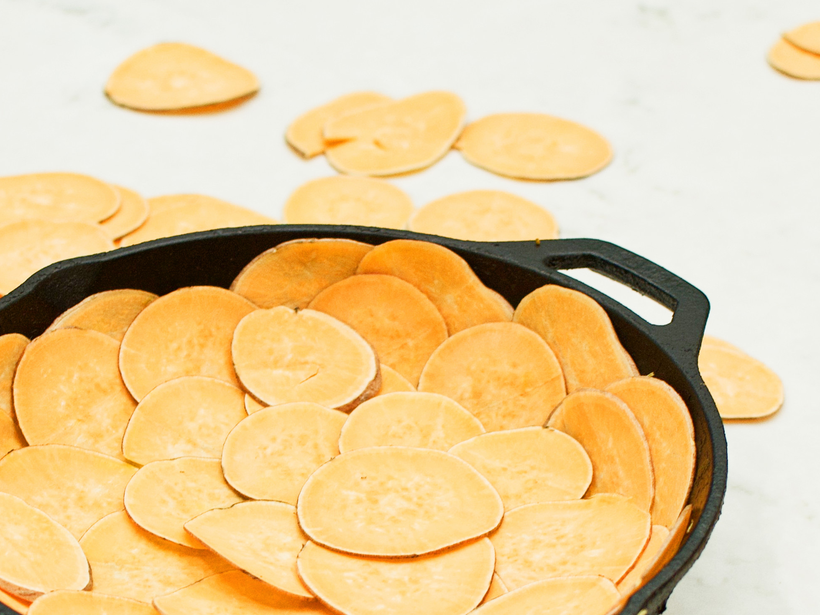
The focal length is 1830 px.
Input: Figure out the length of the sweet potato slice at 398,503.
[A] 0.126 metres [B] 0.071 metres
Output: B
